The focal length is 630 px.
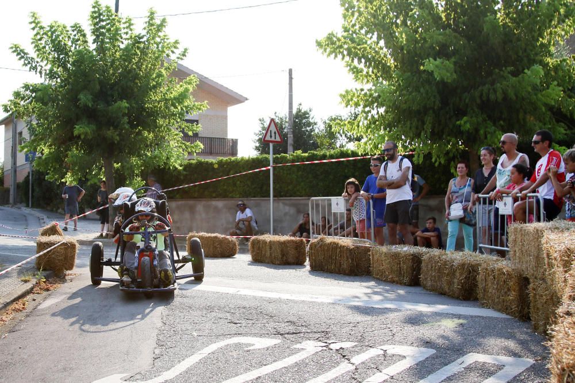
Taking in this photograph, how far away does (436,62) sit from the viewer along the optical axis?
34.4 ft

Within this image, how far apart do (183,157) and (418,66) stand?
10.3 meters

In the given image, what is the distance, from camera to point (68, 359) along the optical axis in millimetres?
4824

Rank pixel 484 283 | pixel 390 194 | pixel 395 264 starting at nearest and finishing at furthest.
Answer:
pixel 484 283 < pixel 395 264 < pixel 390 194

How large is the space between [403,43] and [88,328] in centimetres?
789

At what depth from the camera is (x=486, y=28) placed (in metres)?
10.9

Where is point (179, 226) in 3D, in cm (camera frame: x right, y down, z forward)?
(-378, 122, 2211)

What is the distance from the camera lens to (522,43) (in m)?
11.1

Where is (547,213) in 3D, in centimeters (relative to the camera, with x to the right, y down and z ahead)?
(319, 28, 778)

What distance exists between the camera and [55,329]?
5.88 m

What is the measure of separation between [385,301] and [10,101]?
47.5 feet

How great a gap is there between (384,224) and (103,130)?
1002cm

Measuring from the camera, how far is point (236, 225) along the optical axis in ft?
57.9

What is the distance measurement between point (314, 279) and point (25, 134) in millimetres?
49875

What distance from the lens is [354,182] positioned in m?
11.5

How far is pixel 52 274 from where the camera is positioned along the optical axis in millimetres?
8914

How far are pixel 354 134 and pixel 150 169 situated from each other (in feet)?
28.3

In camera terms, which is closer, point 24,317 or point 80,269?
point 24,317

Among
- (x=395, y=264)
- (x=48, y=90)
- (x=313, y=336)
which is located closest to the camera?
(x=313, y=336)

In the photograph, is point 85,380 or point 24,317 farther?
point 24,317

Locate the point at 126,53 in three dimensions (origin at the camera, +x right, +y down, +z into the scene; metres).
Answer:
(-4.58, -3.95, 18.05)

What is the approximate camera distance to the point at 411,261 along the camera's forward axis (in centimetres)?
816
